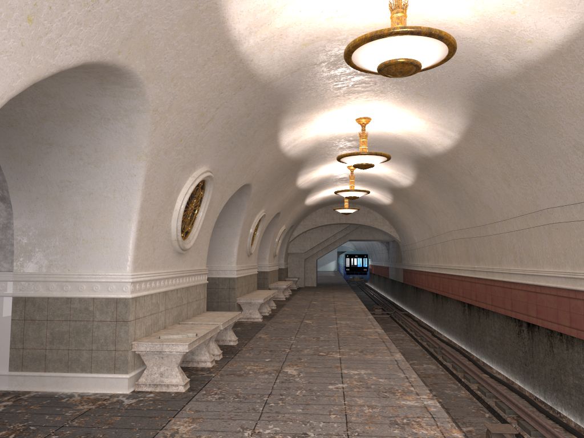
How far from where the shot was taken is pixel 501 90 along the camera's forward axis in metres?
6.54

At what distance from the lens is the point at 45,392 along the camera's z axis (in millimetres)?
5234

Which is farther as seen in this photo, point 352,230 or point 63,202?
point 352,230

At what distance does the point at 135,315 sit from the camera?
5.42m

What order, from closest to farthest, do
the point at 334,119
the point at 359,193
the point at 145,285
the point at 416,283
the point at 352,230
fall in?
the point at 145,285
the point at 334,119
the point at 359,193
the point at 416,283
the point at 352,230

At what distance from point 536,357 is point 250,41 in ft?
24.1

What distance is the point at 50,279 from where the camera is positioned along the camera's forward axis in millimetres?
5344

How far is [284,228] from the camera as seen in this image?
19.0 meters

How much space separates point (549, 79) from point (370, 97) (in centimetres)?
304

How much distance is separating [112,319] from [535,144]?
19.4 ft

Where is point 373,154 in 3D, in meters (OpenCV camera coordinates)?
(1.45, -1.14, 8.94)

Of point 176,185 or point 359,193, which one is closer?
point 176,185

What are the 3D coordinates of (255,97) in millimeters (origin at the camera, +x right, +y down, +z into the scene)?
(-475, -1564, 6526)

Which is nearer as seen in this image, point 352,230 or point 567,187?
point 567,187

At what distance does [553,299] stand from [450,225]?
5817 mm

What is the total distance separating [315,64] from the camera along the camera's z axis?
6.47 m

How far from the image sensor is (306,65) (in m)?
6.41

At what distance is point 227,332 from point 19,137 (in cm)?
450

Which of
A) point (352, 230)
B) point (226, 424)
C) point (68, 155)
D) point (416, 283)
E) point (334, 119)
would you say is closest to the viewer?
point (226, 424)

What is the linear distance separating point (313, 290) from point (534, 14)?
18.5 metres

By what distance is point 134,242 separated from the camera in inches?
211

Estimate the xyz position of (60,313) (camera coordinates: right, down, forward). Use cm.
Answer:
(-244, 99, 533)

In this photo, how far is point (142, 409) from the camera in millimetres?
4639
